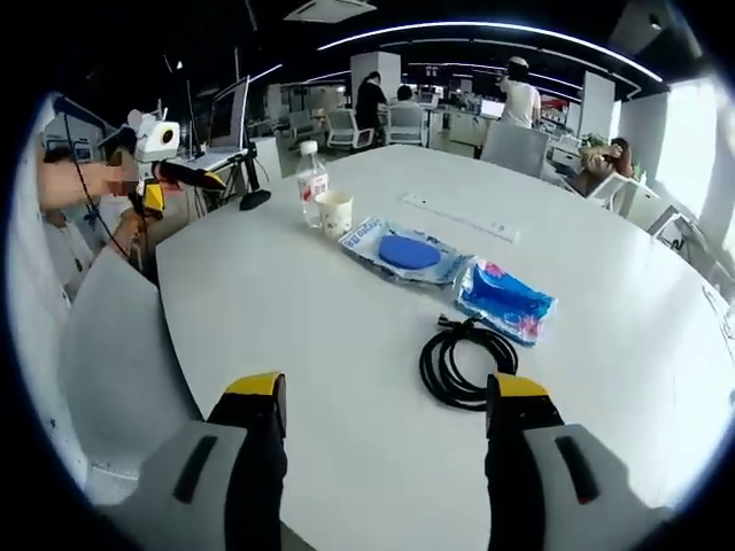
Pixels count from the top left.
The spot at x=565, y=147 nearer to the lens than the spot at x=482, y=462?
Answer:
no
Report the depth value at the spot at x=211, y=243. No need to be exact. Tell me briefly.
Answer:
The spot at x=211, y=243 is at a depth of 46cm.
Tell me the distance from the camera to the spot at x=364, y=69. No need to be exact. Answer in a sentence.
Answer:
From where the picture was taken, the spot at x=364, y=69 is about 463cm away.
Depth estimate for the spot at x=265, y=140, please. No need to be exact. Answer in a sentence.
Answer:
The photo places the spot at x=265, y=140 at a depth of 175cm.
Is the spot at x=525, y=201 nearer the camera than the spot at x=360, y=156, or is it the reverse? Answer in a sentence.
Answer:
Between the spot at x=360, y=156 and the spot at x=525, y=201, the nearer to the camera turns out to be the spot at x=525, y=201.
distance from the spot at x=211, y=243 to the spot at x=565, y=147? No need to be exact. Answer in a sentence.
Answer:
Between the spot at x=211, y=243 and the spot at x=565, y=147, the distance is 348cm.
